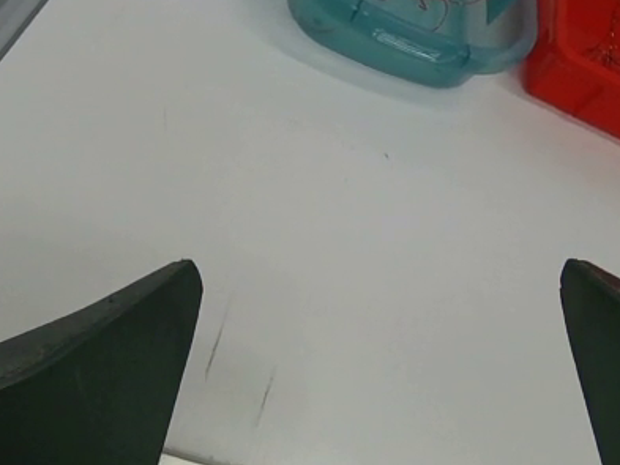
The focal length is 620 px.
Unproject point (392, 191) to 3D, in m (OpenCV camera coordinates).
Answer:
(0.066, -0.034, 0.526)

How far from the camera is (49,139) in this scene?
453mm

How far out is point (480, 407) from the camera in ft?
1.524

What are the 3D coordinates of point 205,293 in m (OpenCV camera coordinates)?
(-0.074, 0.042, 0.438)

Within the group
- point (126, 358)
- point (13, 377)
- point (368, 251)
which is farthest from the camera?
point (368, 251)

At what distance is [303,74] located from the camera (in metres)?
0.553

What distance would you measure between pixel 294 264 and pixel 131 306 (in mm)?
354

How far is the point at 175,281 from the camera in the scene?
136 millimetres

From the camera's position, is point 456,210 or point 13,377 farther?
point 456,210

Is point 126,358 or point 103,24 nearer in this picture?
point 126,358

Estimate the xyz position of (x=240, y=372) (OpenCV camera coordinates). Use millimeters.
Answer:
(-48, 93, 422)

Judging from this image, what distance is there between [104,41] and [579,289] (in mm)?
464

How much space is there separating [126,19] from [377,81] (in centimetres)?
22.4

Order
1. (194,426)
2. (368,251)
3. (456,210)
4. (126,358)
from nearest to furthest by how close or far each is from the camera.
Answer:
(126,358)
(194,426)
(368,251)
(456,210)

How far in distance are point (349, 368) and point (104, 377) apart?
1.162ft

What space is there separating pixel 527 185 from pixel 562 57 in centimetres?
12.8

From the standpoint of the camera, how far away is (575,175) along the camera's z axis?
0.610 m

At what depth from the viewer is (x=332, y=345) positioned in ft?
1.476

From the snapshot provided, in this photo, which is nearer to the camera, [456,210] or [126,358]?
[126,358]

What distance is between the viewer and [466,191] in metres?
0.554

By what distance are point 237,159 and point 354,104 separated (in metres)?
0.129

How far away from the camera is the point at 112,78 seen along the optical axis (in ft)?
1.608

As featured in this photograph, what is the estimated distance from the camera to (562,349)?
0.512 meters
